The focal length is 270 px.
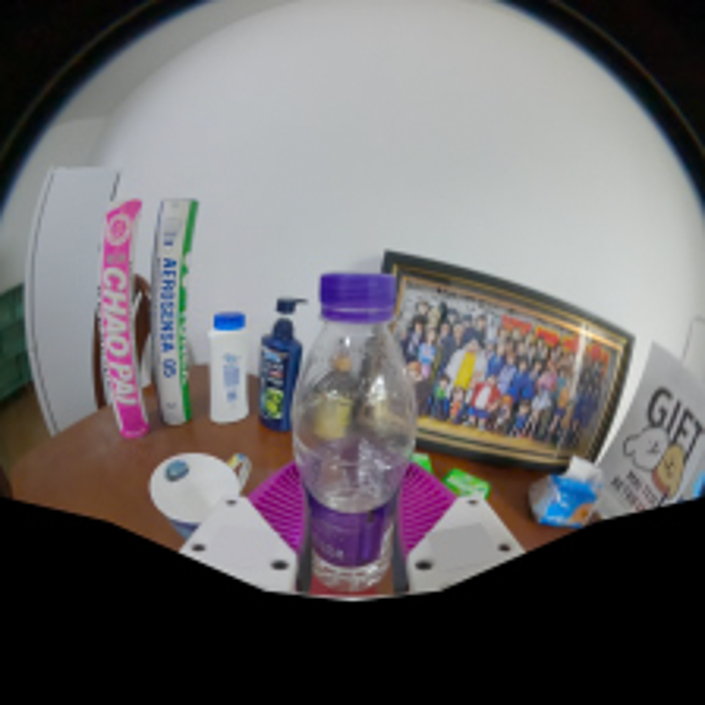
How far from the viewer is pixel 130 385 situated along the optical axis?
32.0cm

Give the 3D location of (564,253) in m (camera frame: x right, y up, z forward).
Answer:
(0.444, 0.206, 0.420)

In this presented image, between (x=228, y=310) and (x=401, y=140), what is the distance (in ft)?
1.88

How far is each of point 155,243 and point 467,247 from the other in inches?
21.72

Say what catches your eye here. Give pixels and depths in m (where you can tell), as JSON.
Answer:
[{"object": "small white bottle", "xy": [228, 366], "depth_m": 0.434}, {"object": "clear plastic water bottle", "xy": [350, 410]}, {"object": "wooden table", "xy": [95, 467]}, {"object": "dark blue bottle", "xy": [284, 363], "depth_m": 0.436}]

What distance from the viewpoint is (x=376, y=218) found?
506 mm

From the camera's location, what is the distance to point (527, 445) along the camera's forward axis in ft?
1.49

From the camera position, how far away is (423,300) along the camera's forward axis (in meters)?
0.48

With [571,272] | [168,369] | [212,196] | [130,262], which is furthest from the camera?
[212,196]

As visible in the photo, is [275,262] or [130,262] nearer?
[130,262]

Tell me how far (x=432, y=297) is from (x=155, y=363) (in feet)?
1.64

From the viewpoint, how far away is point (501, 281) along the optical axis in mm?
425

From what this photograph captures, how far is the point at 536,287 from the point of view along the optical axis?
1.505 feet

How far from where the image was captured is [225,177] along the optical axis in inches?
21.84

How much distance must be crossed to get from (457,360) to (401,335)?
114 millimetres

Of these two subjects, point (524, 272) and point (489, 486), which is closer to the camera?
point (489, 486)

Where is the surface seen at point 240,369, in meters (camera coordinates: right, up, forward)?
(-0.199, -0.033, 0.454)

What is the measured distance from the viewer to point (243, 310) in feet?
2.06
